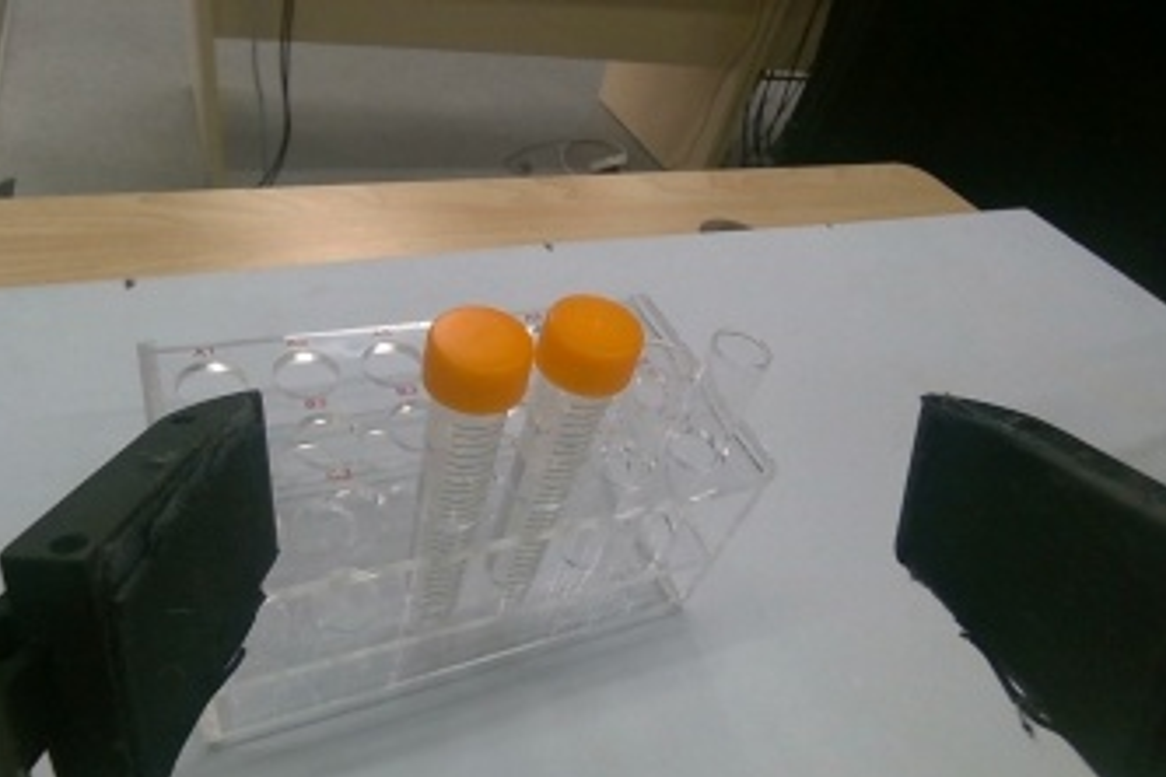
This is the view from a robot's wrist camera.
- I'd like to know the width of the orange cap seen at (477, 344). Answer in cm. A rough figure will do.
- It's about 2 centimeters across.
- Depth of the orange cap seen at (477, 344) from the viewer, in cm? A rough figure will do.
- About 14 centimeters.
